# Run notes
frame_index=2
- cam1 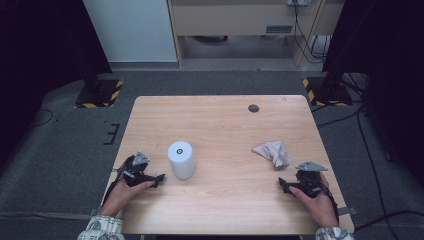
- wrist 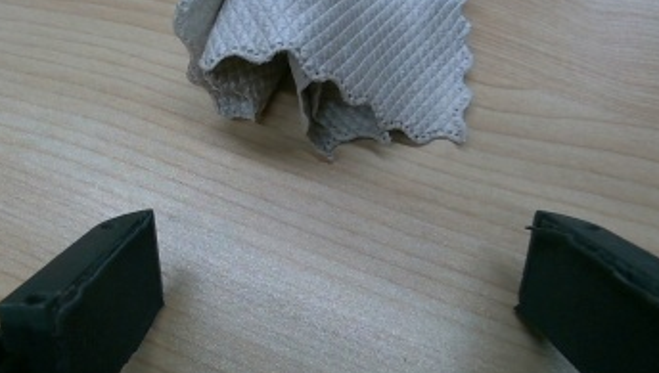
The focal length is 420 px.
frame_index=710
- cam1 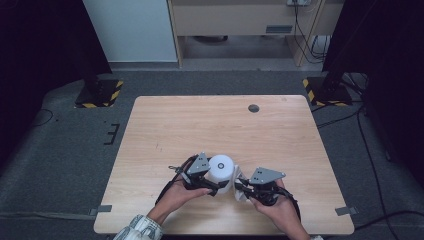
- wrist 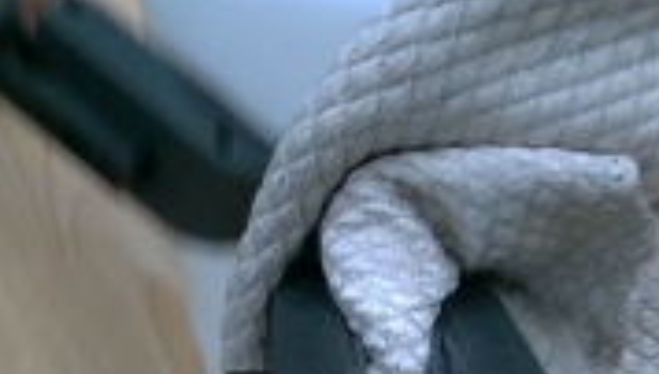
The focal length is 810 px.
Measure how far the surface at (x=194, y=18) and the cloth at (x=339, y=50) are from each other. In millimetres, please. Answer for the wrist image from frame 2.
35
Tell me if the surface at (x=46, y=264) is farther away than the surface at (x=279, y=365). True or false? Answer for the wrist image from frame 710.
True.
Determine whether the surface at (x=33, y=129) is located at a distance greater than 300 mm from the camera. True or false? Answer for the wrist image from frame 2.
False.
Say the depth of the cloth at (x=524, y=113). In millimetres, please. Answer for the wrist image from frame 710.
85
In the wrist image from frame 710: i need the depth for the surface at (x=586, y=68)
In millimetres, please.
84
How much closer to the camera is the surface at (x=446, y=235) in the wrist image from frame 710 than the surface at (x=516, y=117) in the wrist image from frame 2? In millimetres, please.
36
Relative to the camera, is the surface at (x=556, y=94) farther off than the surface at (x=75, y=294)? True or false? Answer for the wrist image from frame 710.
False.
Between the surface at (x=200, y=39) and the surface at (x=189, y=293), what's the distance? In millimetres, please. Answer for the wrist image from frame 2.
62
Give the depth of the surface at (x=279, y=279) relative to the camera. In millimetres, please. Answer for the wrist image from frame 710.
93
